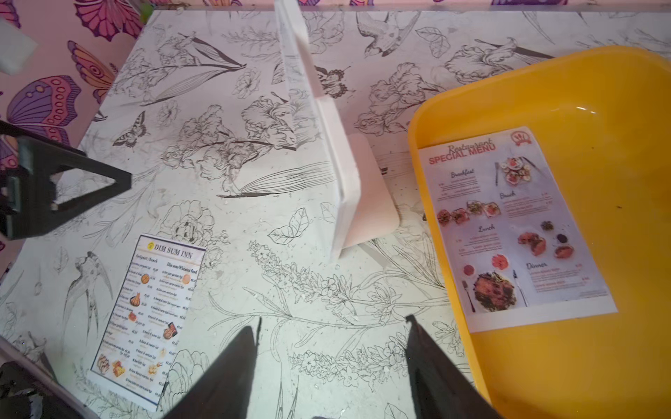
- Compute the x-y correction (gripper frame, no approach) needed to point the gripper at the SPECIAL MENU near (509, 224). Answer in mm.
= right 209 / down 55
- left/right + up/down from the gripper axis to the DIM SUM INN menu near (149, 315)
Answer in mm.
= left 277 / down 214
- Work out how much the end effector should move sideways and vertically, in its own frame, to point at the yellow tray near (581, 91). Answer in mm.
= right 298 / up 76
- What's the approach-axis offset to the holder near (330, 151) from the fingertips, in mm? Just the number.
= 58
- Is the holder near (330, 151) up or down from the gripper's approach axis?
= up
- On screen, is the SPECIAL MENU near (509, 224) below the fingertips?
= no
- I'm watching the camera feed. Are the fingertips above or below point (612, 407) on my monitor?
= above
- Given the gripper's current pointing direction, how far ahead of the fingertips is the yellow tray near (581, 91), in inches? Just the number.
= 9.7
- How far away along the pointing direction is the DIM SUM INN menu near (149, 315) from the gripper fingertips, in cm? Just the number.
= 18.8
